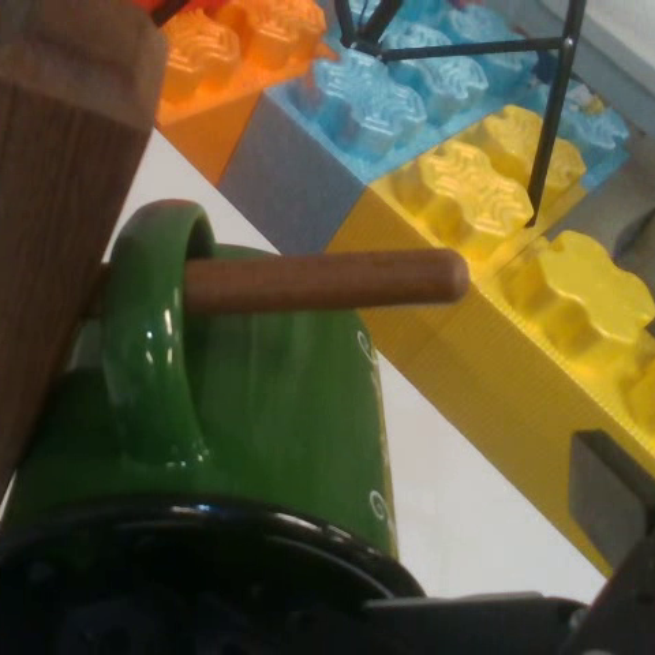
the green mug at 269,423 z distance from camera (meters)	0.14
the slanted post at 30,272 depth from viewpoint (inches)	5
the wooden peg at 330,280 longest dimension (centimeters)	4
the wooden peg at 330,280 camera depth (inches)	5
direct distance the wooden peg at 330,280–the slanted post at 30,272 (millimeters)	45
